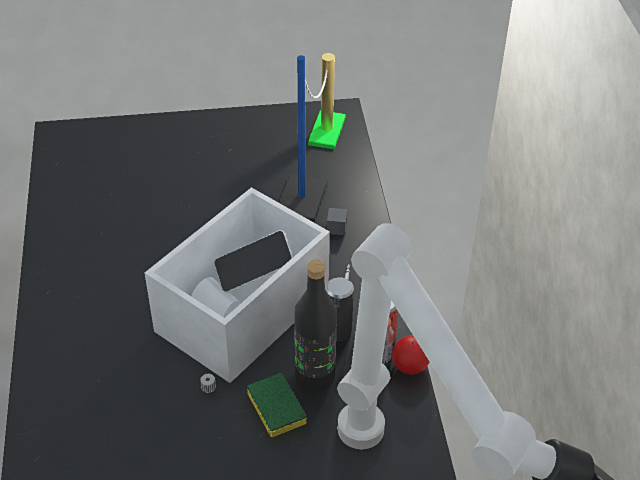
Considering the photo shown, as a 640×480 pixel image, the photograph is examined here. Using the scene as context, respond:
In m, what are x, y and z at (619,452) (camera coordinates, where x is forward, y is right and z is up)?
(2.020, 0.580, -0.412)

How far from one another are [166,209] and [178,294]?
0.442 metres

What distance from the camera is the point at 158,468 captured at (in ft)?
6.012

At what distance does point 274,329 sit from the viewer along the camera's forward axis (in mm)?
2011

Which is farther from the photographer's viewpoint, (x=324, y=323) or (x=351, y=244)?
(x=351, y=244)

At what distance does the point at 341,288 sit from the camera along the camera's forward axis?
6.412 feet

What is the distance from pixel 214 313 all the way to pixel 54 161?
0.754m

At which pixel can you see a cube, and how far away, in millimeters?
(337, 221), 2215 millimeters

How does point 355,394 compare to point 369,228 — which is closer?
point 355,394

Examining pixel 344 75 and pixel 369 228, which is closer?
pixel 369 228

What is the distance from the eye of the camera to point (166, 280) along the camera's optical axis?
1.980m

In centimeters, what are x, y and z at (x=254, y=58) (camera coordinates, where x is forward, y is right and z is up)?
(423.0, -26.6, 73.6)

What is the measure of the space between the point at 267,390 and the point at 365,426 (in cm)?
20.1

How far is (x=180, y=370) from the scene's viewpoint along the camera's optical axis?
1.984 m

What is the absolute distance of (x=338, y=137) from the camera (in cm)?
246.8

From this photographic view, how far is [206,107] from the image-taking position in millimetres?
4004

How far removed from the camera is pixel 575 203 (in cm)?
214.4

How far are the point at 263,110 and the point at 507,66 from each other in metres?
0.603

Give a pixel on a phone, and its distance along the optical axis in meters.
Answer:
(253, 261), 2.024 meters
